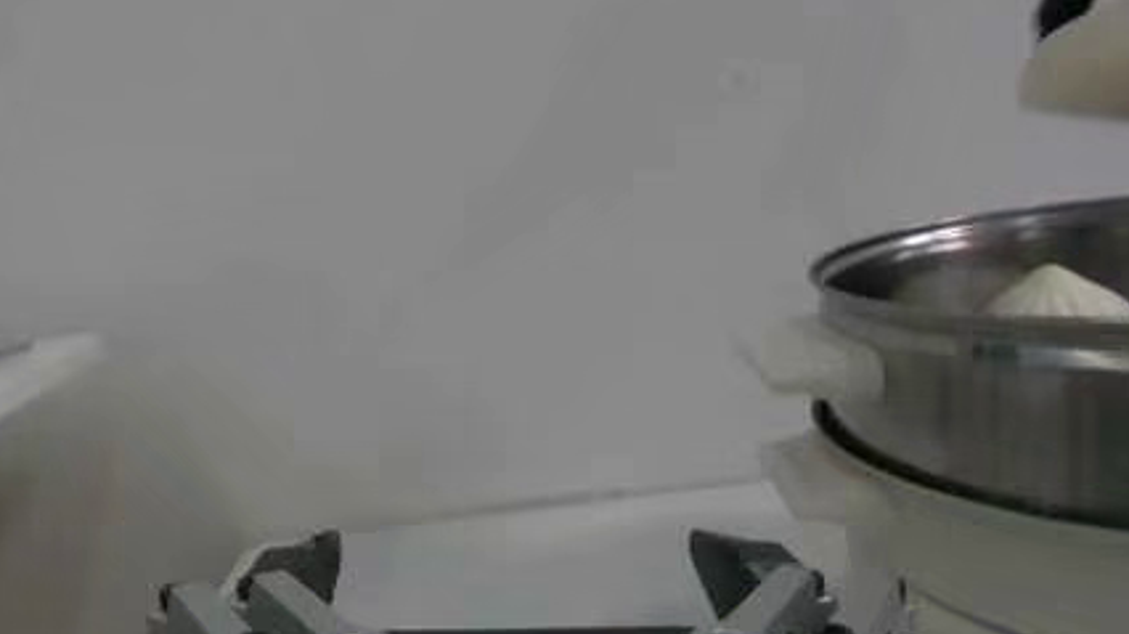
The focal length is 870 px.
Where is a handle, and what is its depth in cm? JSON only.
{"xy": [809, 359], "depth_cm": 37.6}
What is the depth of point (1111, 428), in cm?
28.4
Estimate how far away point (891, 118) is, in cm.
65.8
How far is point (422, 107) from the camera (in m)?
0.677
